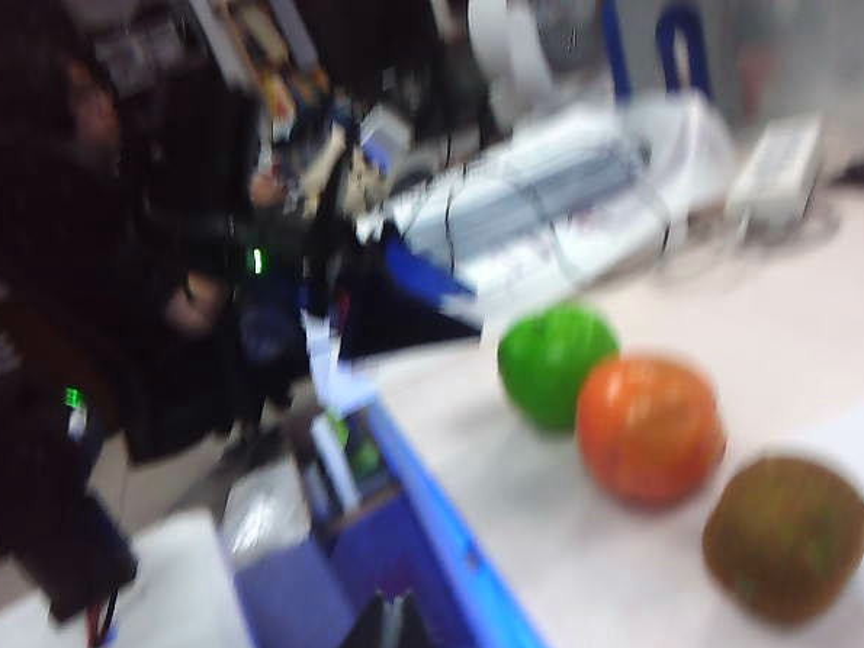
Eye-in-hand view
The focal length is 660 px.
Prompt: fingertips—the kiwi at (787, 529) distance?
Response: 21.3 cm

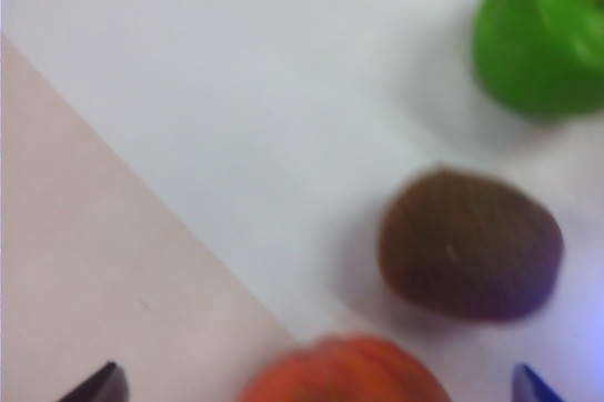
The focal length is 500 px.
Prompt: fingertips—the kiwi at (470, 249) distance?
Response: 9.4 cm

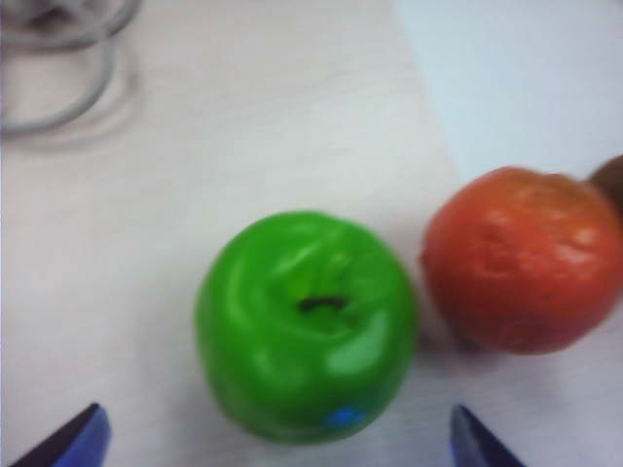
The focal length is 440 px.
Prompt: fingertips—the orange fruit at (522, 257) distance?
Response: 10.3 cm

